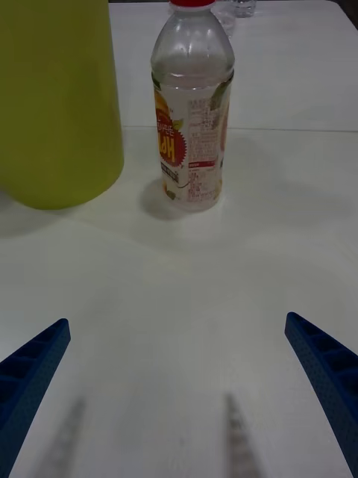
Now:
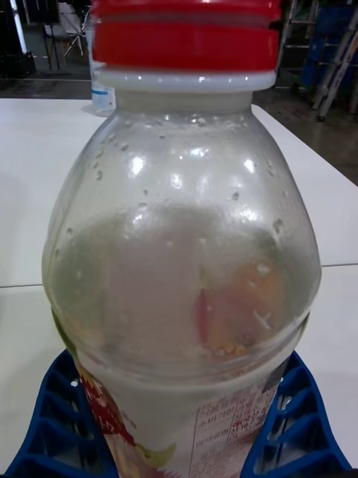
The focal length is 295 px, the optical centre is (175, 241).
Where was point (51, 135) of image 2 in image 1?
[143, 35]
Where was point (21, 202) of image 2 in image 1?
[127, 82]
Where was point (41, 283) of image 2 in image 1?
[143, 126]
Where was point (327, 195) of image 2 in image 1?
out of view
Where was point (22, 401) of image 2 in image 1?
[138, 169]
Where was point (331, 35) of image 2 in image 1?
out of view
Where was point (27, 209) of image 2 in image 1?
[131, 87]
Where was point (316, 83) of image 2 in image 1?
out of view
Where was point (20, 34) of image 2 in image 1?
out of view
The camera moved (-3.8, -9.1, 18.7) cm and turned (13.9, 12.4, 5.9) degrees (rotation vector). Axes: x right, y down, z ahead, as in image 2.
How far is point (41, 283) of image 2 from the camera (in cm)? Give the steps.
In image 1: (143, 126)
Lens distortion: small
With the camera's turn undone = (143, 126) rotated by (-13.9, -12.4, -5.9) degrees = (72, 206)
Shift in y = 206 − 283 = -77 px
Pixels from centre = 206 − 241 = -35 px
Depth = (focal length × move down − pixels from centre × move ahead) / shift = (295 × (-9.1) − (-35) × 18.7) / (-77) = (-2684.5 − (-654.5)) / (-77) = -2030 / (-77) = 26.4 cm
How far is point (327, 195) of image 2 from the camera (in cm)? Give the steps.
In image 1: out of view, so can't triangulate
Estimated depth ≈ 40.9 cm
